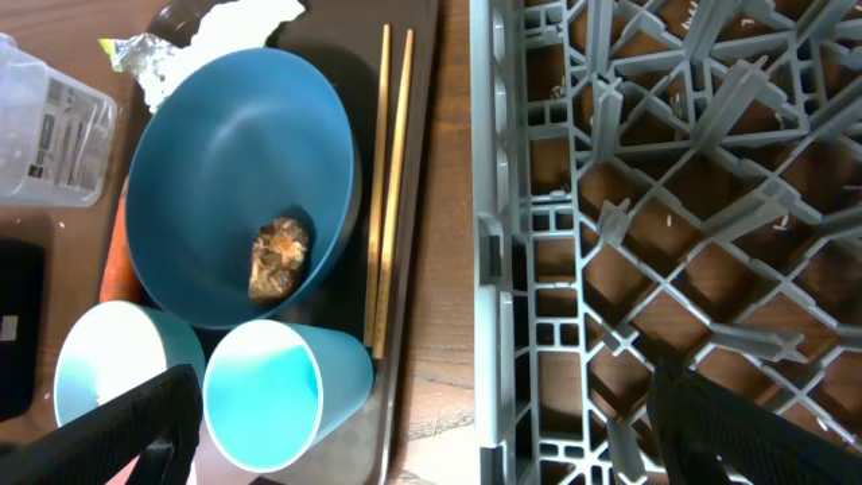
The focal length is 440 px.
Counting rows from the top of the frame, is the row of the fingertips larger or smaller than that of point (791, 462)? Smaller
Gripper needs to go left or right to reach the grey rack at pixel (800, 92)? right
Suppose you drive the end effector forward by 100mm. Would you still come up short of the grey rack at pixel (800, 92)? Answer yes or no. Yes
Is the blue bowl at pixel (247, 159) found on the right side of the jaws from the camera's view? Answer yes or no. No
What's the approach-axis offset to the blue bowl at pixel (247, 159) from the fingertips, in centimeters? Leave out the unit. 28.6
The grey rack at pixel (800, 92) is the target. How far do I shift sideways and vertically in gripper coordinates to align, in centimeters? 19.5 right / 4.8 up
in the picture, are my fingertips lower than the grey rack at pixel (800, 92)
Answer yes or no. Yes
